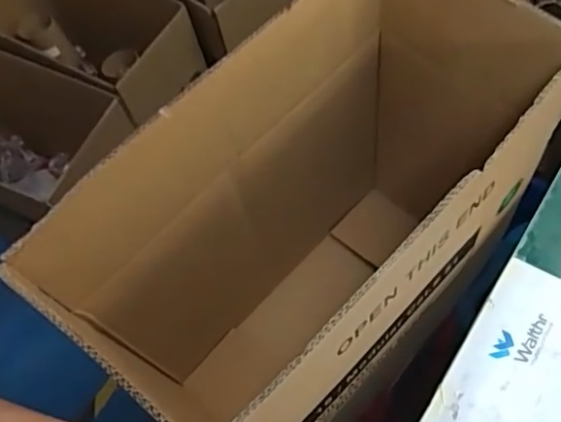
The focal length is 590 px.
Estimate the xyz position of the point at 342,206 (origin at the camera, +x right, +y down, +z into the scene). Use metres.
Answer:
(0.105, -0.002, 0.975)

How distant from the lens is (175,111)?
0.553 metres

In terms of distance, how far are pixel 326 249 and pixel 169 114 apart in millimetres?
484

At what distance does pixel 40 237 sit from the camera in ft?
1.699

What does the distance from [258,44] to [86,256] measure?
25.1cm

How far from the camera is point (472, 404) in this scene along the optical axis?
0.566 metres

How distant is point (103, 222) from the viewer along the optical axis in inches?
22.39

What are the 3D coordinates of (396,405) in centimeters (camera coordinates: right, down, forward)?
(19.7, 33.0, 93.9)

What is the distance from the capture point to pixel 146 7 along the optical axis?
134.2 cm

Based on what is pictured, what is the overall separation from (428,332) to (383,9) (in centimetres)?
46.0

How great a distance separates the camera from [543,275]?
0.627m

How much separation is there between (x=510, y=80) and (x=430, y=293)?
9.62 inches

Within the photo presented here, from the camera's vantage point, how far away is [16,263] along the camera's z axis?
1.671ft

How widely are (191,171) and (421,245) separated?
256mm

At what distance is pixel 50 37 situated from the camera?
1.476m

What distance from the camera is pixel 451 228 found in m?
0.513

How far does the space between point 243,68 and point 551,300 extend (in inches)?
15.74

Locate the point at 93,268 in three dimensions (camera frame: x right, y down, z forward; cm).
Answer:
(-17.5, 6.0, 58.8)
